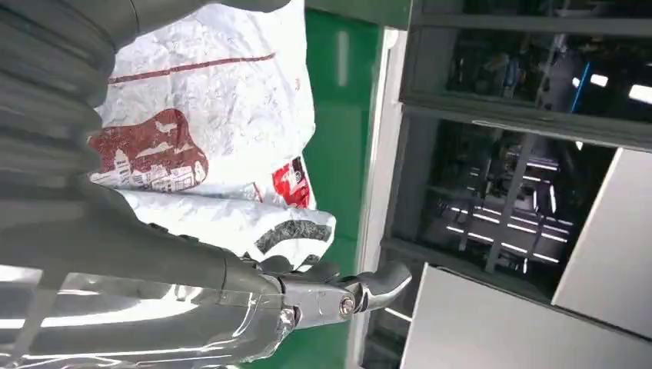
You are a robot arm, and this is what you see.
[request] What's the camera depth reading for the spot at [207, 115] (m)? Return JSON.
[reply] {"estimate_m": 0.31}
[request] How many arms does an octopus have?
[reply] Eight arms
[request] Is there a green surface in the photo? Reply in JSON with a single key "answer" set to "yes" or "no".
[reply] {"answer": "yes"}
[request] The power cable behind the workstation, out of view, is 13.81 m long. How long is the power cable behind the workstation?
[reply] The power cable behind the workstation is 13.81 m long.
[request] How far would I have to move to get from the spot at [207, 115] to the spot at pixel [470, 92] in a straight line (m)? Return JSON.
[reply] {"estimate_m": 2.46}
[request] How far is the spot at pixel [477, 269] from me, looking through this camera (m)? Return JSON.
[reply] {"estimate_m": 2.68}
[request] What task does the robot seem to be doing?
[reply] Handling a crumpled, printed white bag or wrapper
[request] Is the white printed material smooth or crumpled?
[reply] Crumpled
